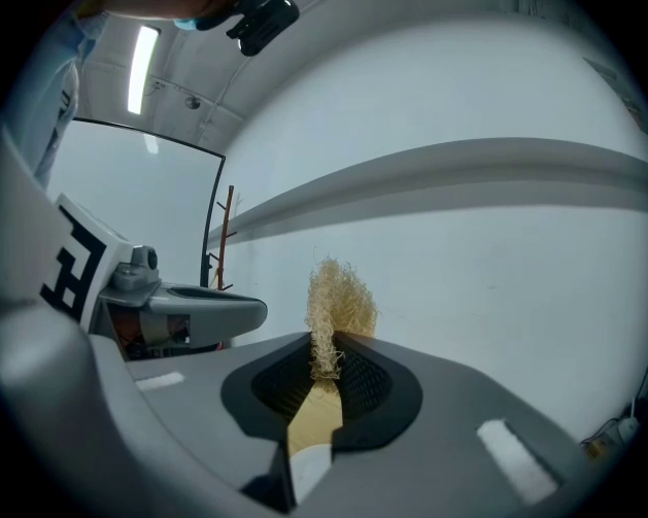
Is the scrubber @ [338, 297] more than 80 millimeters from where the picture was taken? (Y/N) Y
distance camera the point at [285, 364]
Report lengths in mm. Depth: 68 millimeters.
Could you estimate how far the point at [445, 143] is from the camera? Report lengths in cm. Approximately 29.7 centimeters.
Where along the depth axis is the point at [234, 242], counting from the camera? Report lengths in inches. Approximately 53.0 inches.
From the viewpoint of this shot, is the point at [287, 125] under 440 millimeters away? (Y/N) N
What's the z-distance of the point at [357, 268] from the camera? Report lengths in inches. The depth is 23.5 inches.
